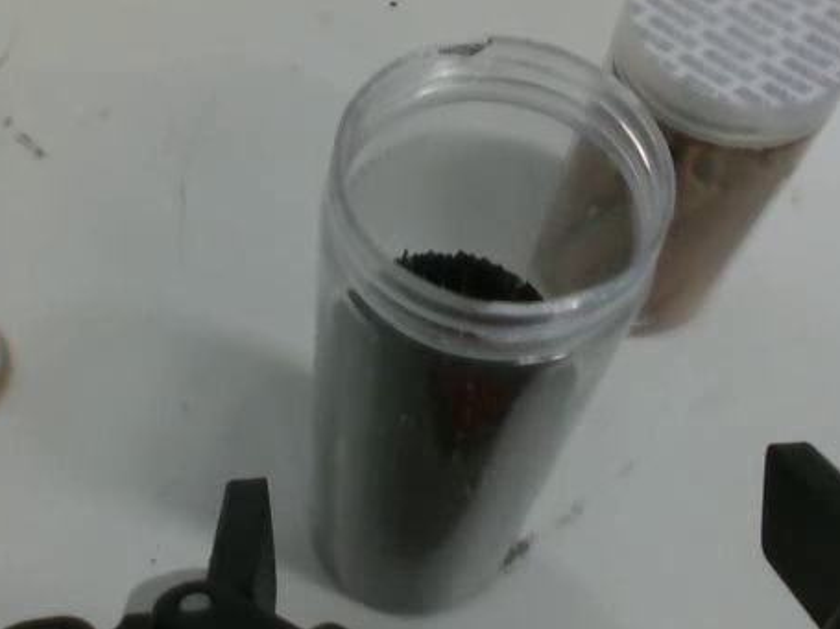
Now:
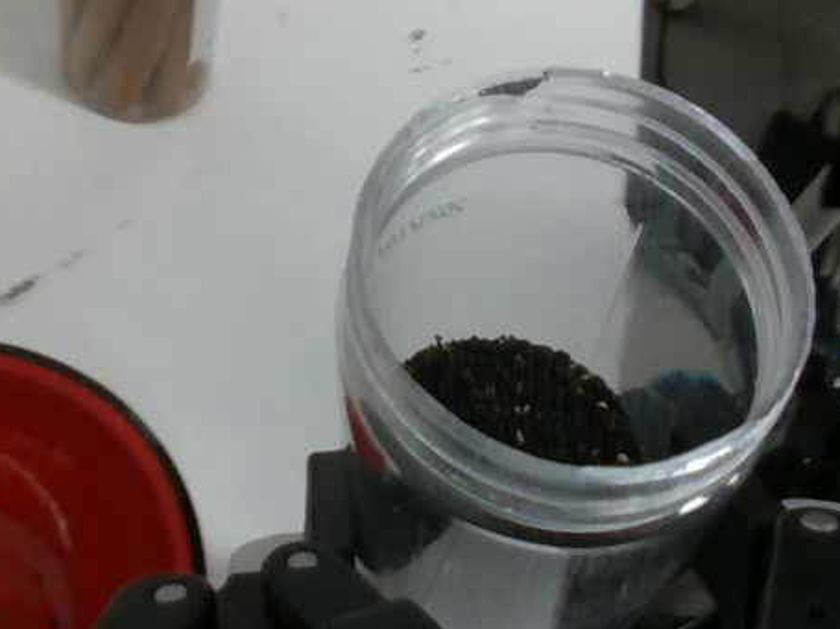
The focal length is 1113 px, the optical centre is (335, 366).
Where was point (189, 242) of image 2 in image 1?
[706, 495]
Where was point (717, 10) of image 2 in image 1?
out of view
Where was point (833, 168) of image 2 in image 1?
out of view
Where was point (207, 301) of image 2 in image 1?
[736, 577]
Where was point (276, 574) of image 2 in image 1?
on the gripper
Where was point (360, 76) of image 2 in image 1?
out of view
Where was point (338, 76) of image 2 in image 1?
out of view
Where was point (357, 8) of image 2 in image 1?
out of view
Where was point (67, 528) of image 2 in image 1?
out of view
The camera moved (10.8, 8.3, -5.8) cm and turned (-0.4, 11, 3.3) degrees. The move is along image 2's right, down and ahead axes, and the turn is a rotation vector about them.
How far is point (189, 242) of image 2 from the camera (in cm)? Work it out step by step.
Match in image 1: (706, 495)
Lens distortion: small
Corrected for the turn = (706, 495) rotated by (0.4, -11, -3.3) degrees = (486, 467)
Disparity in x = 486 - 189 = 297 px
Pixels from centre = 486 - 335 = 151 px
Depth = (focal length * move right - pixels from centre * move ahead) / disparity = (1113 * 10.8 - 151 * (-5.8)) / 297 = (12020.4 - (-875.8)) / 297 = 12896.2 / 297 = 43.4 cm
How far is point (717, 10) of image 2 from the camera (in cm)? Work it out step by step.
Match in image 1: out of view, so can't triangulate
Depth ≈ 134.8 cm
